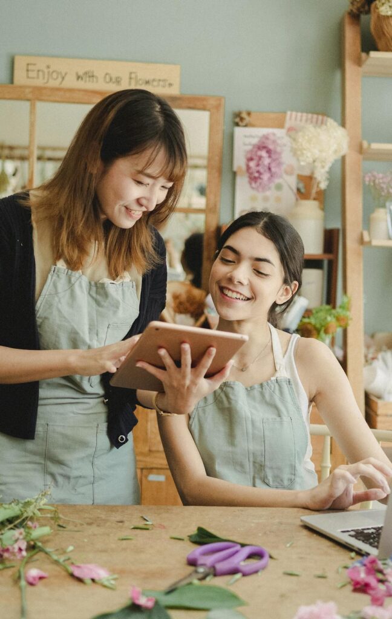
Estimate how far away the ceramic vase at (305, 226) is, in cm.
302.0
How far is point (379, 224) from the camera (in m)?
2.930
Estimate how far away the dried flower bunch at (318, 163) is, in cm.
286.5
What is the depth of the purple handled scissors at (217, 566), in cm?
103.5
